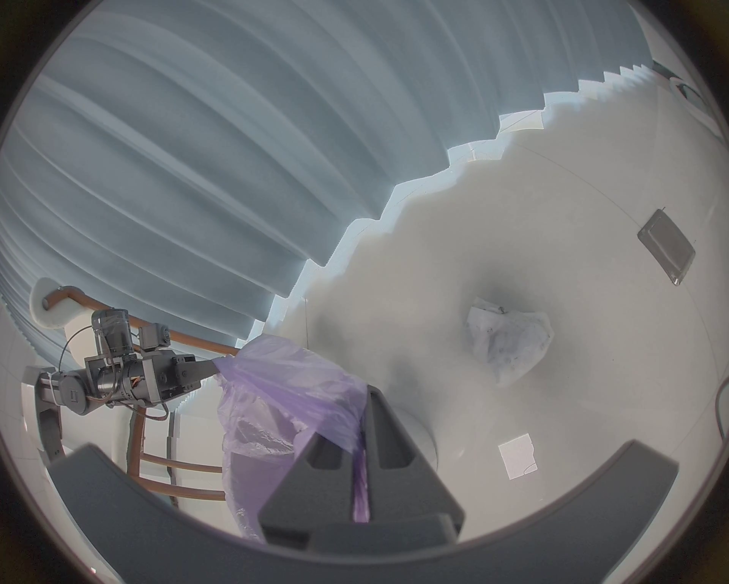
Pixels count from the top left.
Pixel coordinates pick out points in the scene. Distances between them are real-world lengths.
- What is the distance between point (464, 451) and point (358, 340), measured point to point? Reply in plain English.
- In the real scene, point (464, 451) and point (358, 340) are separated by 30.5cm, point to point.
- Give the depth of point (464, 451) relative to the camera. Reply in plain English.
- Along the camera's viewing axis, point (464, 451) is 22.7cm out.
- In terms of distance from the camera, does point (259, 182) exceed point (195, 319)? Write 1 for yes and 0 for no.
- 0
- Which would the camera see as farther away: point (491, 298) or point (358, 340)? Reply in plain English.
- Comparing how far point (491, 298) and point (358, 340) are from the camera, the farther is point (358, 340).
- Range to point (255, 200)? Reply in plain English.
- Point (255, 200) appears at a camera distance of 41.4cm.
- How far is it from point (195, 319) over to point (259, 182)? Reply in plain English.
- The segment joining point (195, 319) and point (259, 182) has a length of 62.5cm.
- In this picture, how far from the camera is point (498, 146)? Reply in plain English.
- Point (498, 146) appears at a camera distance of 39.7cm.
